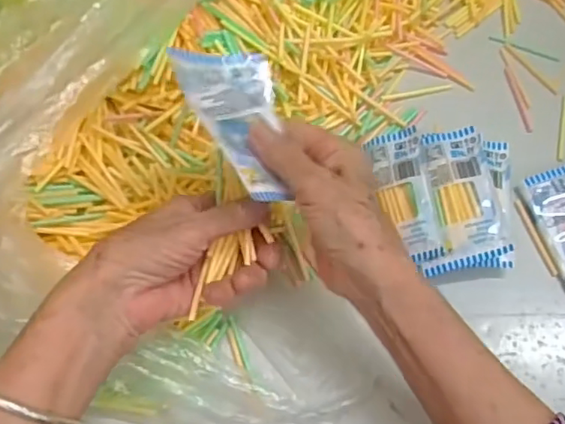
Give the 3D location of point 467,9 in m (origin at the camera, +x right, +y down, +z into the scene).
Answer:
(0.168, -0.183, 0.505)

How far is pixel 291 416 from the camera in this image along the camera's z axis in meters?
0.371

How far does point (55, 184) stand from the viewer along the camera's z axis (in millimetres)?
456

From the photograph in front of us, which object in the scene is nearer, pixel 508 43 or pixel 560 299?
pixel 560 299

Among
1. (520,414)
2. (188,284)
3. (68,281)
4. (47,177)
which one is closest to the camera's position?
(520,414)

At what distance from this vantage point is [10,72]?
0.371 m

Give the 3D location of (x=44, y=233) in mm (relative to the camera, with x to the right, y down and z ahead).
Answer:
(-172, 16, 441)

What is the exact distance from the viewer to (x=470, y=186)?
40.1 cm

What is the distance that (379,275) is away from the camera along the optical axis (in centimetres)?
30.3

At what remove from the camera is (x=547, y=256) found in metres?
0.402

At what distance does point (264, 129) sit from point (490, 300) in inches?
8.22

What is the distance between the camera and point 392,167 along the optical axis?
0.427 metres

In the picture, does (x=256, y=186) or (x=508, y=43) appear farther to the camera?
(x=508, y=43)

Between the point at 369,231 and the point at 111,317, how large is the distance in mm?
152

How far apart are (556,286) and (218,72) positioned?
277 mm

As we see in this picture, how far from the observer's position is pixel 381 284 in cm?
30.5

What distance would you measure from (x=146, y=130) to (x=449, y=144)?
9.21 inches

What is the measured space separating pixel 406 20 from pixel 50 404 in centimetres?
39.5

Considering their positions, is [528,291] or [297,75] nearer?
[528,291]

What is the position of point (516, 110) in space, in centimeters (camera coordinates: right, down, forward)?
(19.7, -8.5, 46.0)

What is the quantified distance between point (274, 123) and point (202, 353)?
16.0 cm

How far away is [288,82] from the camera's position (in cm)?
47.1

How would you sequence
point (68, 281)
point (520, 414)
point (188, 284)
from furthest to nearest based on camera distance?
point (188, 284), point (68, 281), point (520, 414)
